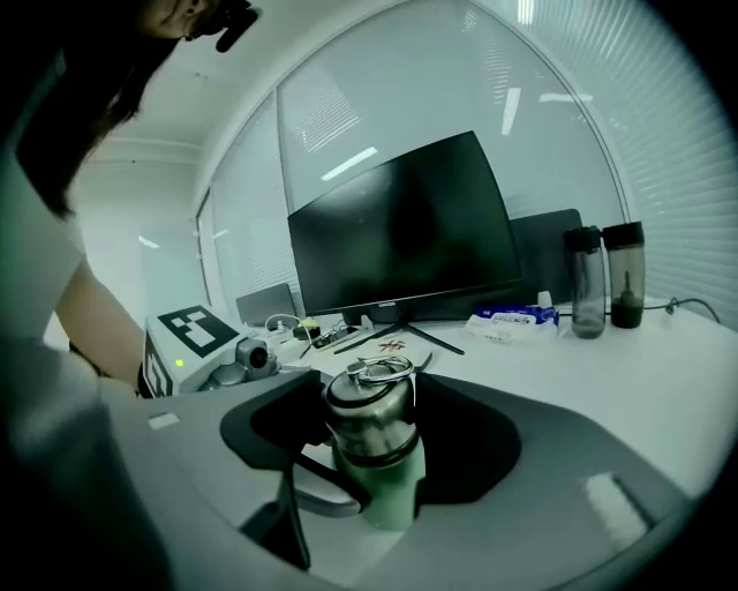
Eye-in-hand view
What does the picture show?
A wide-angle view from a gripper holding a green bottle with a metallic top, at a white desk with a dark screen, other bottles and a person at the left.
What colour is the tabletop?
White.
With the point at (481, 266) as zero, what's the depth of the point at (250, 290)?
75.7cm
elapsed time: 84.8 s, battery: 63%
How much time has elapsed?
84.8 s
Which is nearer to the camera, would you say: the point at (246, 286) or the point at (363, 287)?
The point at (363, 287)
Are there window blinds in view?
Yes, there are blinds on the right side.
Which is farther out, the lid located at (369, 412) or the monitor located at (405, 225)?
The monitor
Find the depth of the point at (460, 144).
29.7cm
